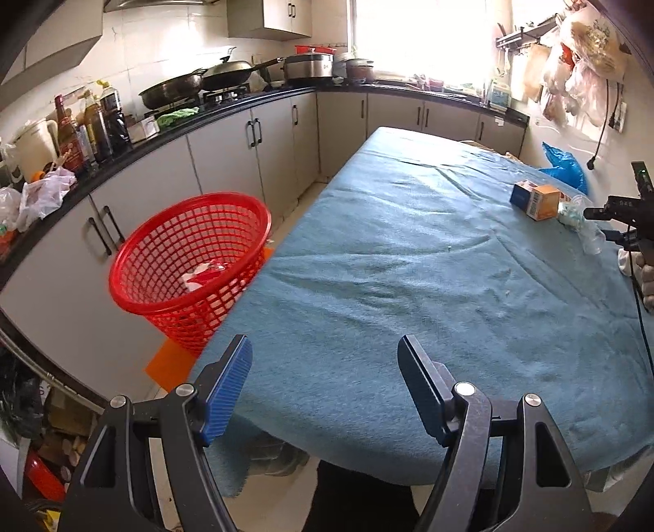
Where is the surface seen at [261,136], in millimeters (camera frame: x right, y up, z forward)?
(-305, 647, 1054)

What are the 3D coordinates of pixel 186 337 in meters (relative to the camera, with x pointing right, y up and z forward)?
(-0.150, -0.070, 0.234)

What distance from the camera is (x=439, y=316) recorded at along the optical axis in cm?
17.5

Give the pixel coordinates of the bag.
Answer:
[585,229]

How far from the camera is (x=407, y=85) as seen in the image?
140.2 cm

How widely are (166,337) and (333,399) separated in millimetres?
910

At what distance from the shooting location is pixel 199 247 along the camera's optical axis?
13.84 inches

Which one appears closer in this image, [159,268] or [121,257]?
[121,257]

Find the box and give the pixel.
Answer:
(540, 201)

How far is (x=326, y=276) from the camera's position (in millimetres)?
206

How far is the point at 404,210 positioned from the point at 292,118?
51.19 inches

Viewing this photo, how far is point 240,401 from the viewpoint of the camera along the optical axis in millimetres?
135

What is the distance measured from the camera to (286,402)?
0.441 ft

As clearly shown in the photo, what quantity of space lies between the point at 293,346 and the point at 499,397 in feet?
0.486

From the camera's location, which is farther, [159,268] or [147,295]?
[159,268]

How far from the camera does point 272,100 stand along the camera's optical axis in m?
1.028

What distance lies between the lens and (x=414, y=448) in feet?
0.362

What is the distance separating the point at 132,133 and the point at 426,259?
0.864 m

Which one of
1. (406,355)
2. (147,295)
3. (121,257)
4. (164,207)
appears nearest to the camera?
(406,355)
